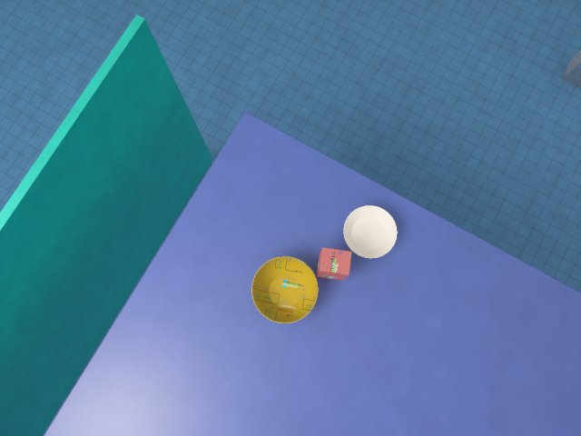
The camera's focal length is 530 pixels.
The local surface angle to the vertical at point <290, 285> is 90°.
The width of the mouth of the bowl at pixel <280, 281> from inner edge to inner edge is 13.4 cm.
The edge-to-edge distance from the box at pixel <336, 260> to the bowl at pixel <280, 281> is 0.7 cm.
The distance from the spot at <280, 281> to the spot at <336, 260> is 17.4 cm.
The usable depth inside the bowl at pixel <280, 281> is 6.1 cm.
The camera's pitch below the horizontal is 79°.
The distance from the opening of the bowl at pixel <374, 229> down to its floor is 3.1 cm.
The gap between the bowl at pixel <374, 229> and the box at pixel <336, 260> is 1.8 cm.
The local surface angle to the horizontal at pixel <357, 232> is 0°.
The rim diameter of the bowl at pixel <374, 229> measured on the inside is 11.2 cm.
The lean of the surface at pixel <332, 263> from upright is 90°.
